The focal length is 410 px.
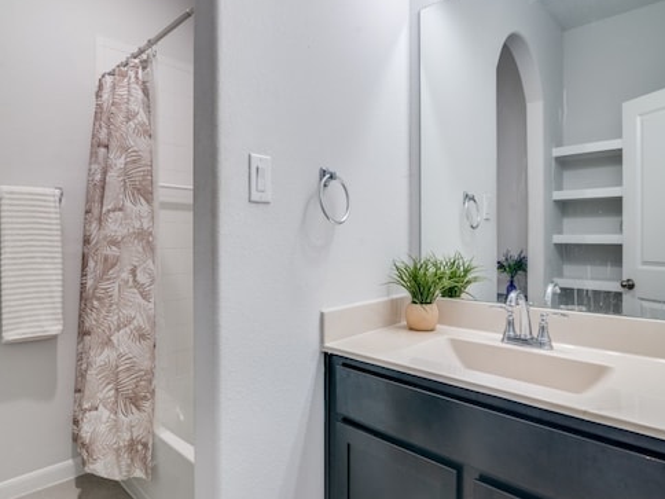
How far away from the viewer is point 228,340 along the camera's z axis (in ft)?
3.27

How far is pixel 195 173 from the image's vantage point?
3.31 feet

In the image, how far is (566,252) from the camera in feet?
4.50

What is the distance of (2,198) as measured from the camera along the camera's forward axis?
1624 mm

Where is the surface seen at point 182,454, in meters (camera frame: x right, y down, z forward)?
(-0.55, 0.75, 1.44)

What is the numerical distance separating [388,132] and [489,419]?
1.01 m

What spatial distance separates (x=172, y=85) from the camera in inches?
83.1

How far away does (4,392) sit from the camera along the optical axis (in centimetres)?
170

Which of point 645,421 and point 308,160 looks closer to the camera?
point 645,421

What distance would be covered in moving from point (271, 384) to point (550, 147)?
45.9 inches

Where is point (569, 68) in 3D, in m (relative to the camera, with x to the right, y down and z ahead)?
(0.74, -0.57, 1.35)

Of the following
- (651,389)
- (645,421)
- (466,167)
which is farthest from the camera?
(466,167)

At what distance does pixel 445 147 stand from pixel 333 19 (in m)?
0.65

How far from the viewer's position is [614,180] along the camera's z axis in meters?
1.28

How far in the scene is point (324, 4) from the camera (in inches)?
49.2

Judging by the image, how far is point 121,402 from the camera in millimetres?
1562

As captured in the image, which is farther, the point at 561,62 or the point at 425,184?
the point at 425,184

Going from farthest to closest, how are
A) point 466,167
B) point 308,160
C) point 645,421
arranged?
point 466,167
point 308,160
point 645,421

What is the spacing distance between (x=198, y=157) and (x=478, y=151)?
107cm

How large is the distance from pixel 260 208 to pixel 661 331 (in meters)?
1.13

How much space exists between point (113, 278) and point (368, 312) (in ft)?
3.59

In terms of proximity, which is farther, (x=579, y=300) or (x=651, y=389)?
(x=579, y=300)

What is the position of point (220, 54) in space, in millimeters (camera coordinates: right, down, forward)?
(-278, -481, 972)
